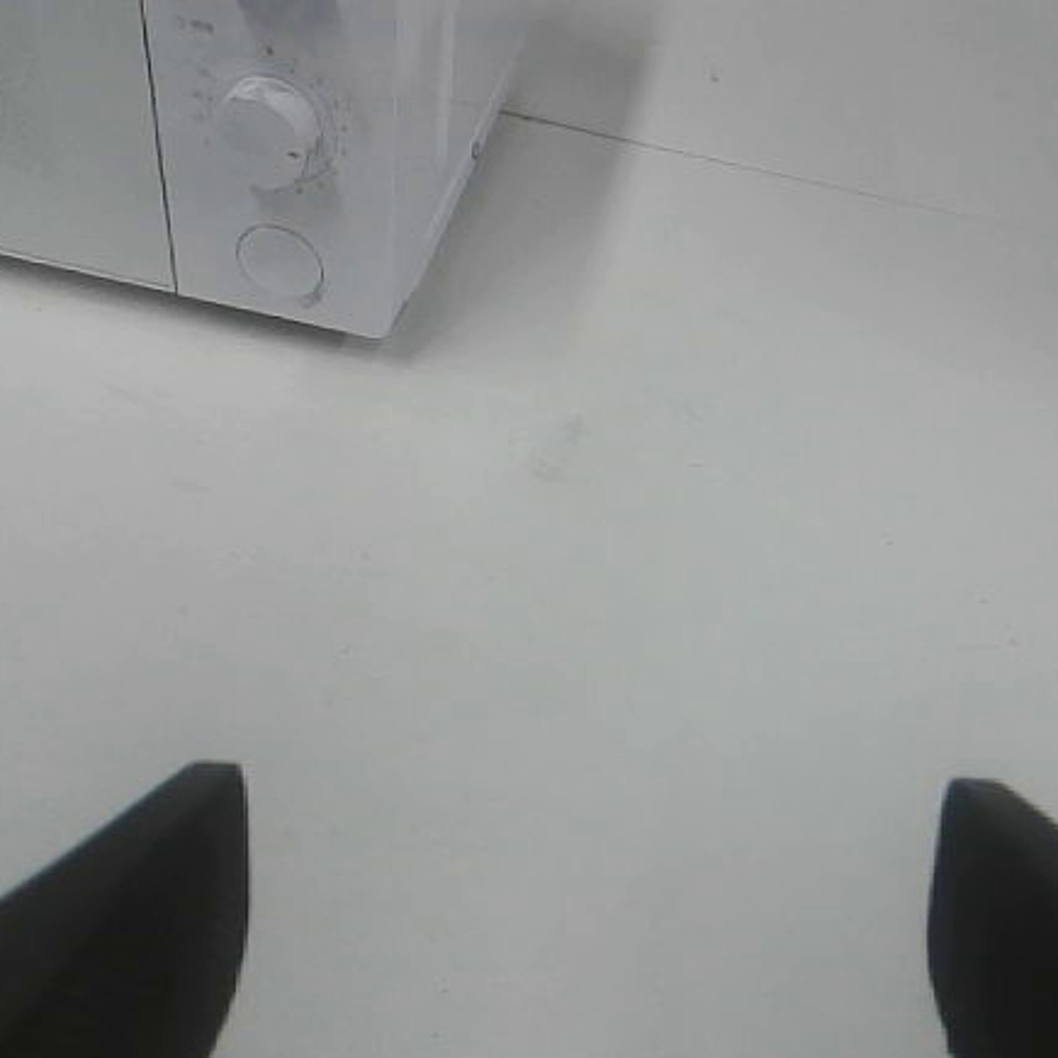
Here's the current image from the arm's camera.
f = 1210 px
Q: the round button seen at <278, 261> how wide
I need it in centimeters. Number only.
A: 3.4
